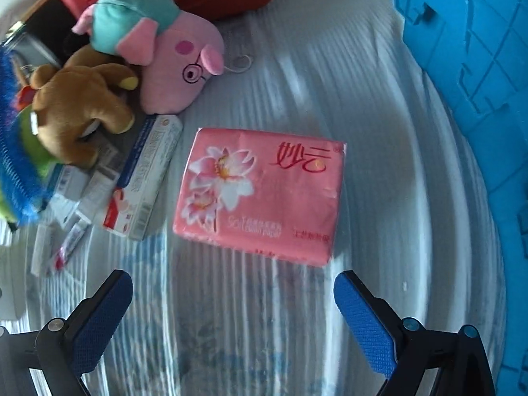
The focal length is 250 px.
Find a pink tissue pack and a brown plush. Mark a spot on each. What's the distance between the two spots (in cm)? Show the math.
Pink tissue pack: at (263, 193), depth ~ 16.1 cm
Brown plush: at (74, 97), depth ~ 17.6 cm
Difference in the image plane ~ 19.0 cm
Depth difference = 17.6 - 16.1 = 1.5 cm
Total distance = sqrt(difference in the image plane**2 + depth difference**2) = sqrt(19.0**2 + 1.5**2) = 19.1 cm
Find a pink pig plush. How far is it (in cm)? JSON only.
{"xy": [135, 21], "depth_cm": 18.2}
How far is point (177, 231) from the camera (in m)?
0.176
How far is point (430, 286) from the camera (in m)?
0.148
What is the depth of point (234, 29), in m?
0.290
